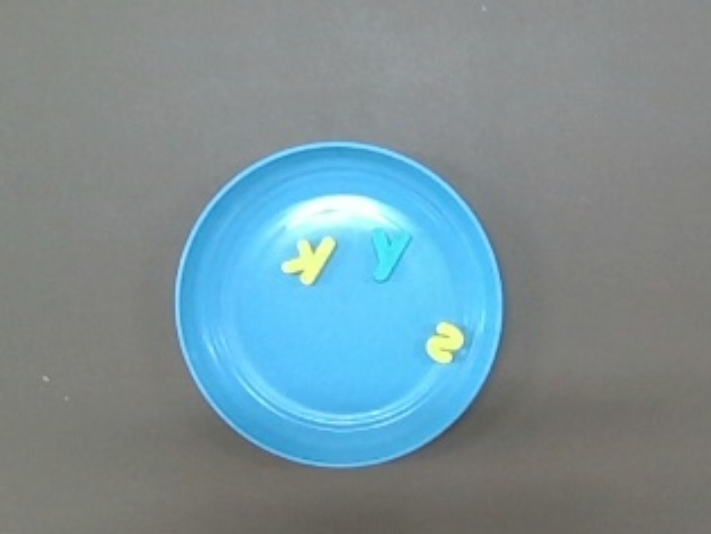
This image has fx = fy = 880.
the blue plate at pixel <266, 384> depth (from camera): 54.7 centimetres
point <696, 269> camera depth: 53.5 centimetres
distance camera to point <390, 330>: 54.3 centimetres
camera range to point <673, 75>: 53.0 centimetres
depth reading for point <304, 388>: 54.6 centimetres
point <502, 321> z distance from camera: 54.5 centimetres
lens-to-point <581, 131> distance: 53.6 centimetres
